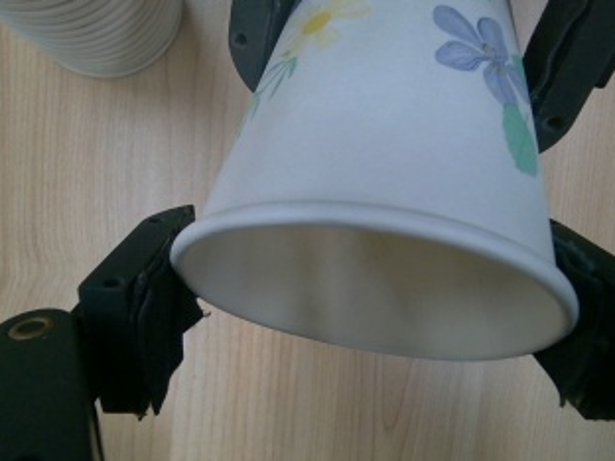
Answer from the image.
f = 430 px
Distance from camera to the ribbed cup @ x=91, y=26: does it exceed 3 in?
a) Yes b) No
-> a
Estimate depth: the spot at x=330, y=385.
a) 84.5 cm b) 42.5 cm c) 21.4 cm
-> c
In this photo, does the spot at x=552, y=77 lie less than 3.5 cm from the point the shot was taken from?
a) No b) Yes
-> a
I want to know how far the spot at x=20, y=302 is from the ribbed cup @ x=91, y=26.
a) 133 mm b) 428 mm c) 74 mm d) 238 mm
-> a
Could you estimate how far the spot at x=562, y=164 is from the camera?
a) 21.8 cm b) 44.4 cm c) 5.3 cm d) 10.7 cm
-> a
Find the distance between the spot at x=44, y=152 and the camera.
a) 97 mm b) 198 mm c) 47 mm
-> b
